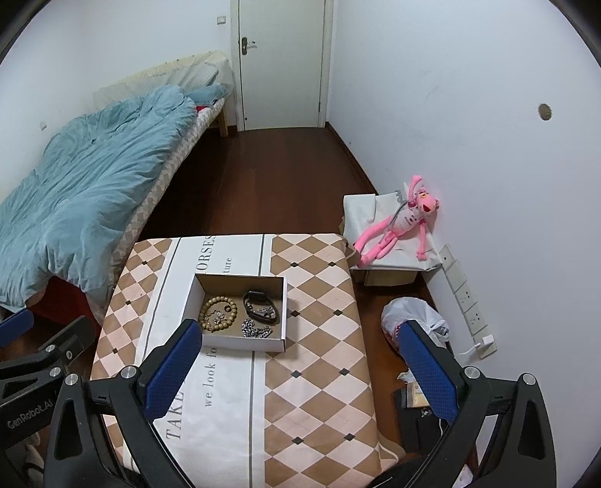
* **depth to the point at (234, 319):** 16.5 inches.
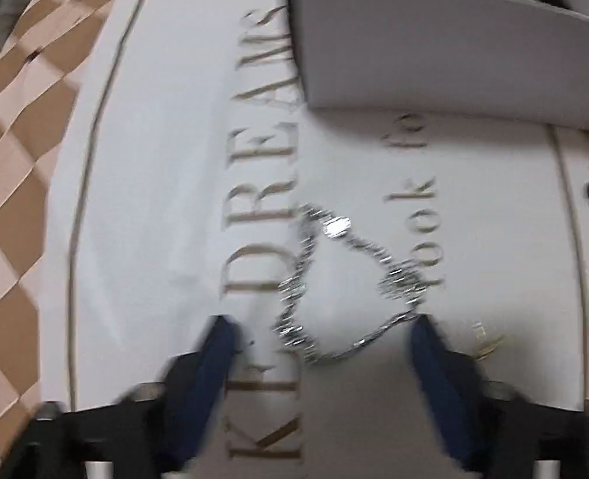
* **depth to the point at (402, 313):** 4.8 inches.
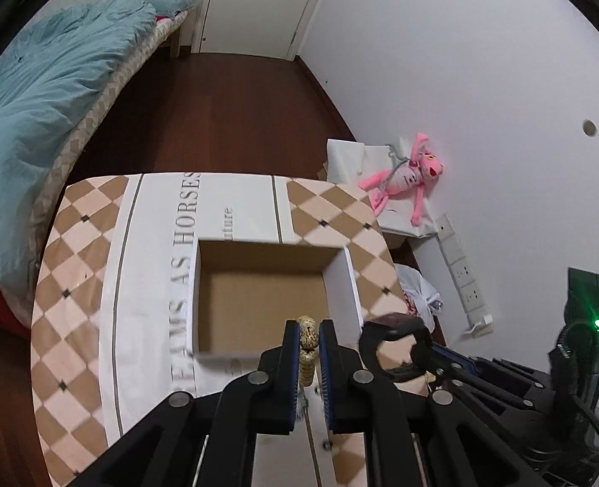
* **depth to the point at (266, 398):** 2.7 inches.
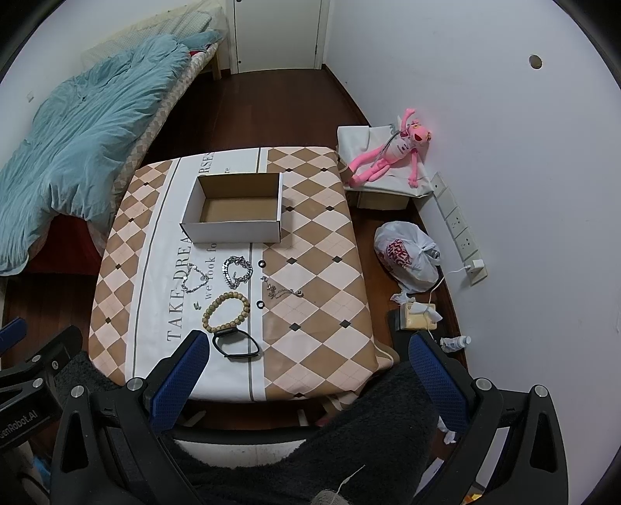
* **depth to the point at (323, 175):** 20.9 inches.
